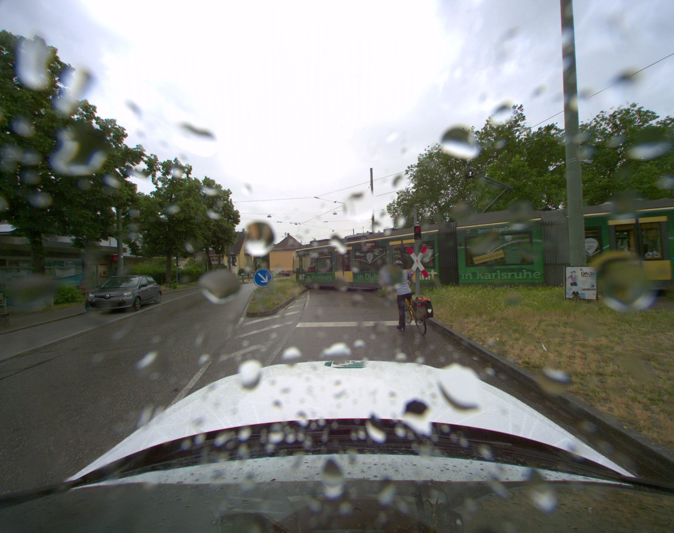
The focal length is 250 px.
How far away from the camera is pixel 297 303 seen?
10.7 metres

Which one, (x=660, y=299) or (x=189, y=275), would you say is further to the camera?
(x=189, y=275)

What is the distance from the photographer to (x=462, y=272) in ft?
35.6

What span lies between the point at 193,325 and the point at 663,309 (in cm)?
1236

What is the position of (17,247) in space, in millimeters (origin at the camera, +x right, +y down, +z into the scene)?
(-20047, -1066, 15586)

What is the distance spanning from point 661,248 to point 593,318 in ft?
20.2

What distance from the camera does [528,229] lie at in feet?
31.8

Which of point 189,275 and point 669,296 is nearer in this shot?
point 669,296

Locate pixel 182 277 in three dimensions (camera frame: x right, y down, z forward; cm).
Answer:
(-2014, 150, 3199)

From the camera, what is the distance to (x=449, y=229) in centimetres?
1122

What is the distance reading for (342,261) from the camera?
1580 cm

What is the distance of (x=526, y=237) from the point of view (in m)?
9.71

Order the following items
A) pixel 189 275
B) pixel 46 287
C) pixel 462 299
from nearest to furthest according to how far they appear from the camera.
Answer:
1. pixel 462 299
2. pixel 46 287
3. pixel 189 275

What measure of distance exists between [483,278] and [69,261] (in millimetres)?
28615

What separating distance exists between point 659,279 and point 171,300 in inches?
837

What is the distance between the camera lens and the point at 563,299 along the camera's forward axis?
701cm

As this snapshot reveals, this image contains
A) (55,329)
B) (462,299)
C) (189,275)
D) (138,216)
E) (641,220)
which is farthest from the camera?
(189,275)

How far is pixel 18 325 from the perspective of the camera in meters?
8.12

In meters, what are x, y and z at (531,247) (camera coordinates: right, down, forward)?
(7.25, -0.64, 9.64)

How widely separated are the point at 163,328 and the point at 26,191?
12.5 meters

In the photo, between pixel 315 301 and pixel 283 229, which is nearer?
pixel 283 229

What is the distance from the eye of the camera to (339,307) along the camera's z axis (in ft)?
30.6

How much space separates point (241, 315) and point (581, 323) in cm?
903
